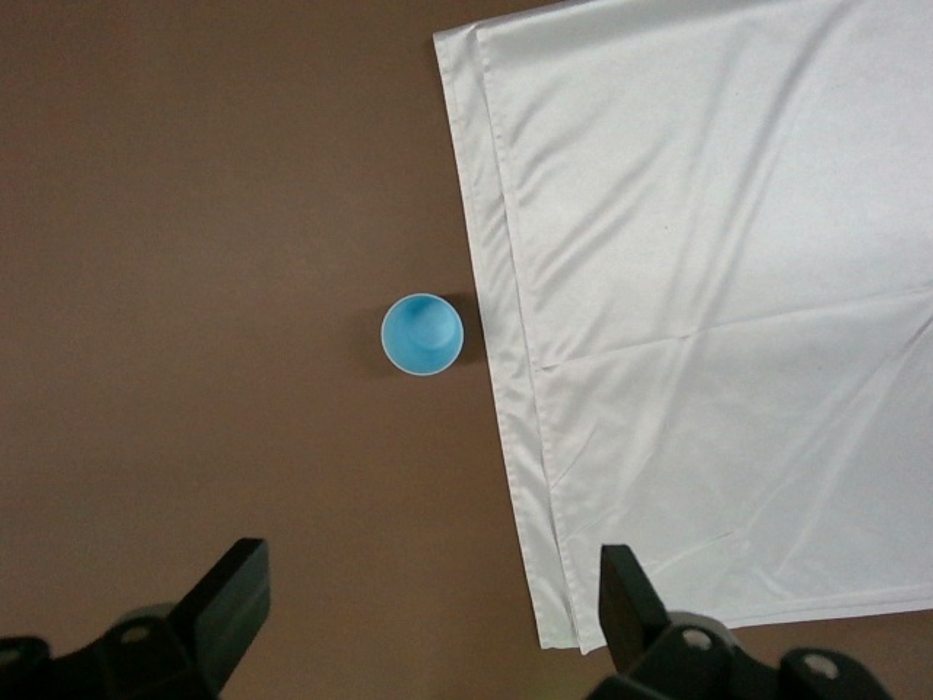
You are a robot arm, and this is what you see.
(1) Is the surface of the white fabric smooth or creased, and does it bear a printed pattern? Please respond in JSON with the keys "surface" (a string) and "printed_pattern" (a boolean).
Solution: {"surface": "creased", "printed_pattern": false}
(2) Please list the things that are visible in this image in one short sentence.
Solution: A blue cup, a folded white cloth and two black gripper fingers are visible on or above a brown surface.
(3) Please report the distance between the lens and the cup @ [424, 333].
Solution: 58.7 cm
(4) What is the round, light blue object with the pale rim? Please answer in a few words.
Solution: A small cup
